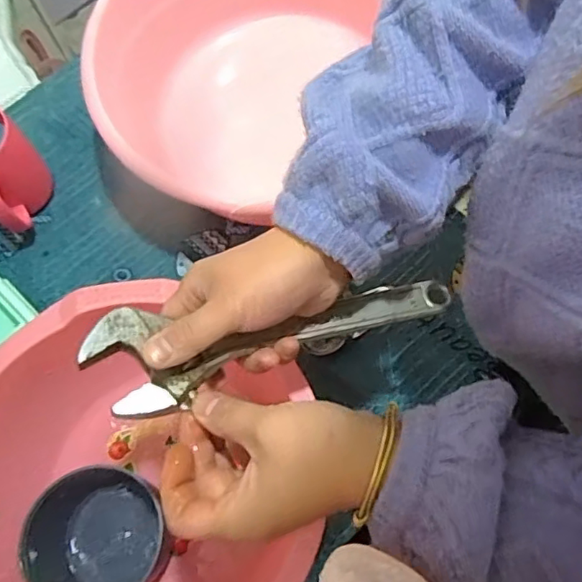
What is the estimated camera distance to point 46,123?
2.159 ft

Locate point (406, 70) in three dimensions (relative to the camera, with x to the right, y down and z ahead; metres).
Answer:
(0.060, -0.113, 0.289)

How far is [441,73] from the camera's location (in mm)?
294

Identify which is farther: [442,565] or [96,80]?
[96,80]

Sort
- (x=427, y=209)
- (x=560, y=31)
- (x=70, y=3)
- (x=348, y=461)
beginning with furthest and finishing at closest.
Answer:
(x=70, y=3)
(x=427, y=209)
(x=348, y=461)
(x=560, y=31)

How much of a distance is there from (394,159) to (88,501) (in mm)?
396

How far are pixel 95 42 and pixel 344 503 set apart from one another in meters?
0.469

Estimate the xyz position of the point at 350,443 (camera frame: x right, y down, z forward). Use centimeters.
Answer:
(3.0, 7.5, 27.8)

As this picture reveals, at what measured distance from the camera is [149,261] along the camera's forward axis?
608 mm

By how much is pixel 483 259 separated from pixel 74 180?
1.576ft

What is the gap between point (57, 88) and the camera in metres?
0.674

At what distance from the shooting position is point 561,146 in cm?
23.8

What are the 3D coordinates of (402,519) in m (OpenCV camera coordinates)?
(0.053, 0.107, 0.263)

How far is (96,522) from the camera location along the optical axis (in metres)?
0.506

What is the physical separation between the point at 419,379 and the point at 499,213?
27.2 centimetres

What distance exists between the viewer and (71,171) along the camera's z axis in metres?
0.647

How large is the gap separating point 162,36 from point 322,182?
40.7cm

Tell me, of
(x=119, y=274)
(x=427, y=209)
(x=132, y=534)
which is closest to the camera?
(x=427, y=209)

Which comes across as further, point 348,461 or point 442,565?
point 348,461

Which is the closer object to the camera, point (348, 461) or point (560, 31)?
point (560, 31)

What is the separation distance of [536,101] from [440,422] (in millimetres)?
157

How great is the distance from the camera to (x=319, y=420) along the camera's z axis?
0.924ft

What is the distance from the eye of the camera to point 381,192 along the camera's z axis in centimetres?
29.6
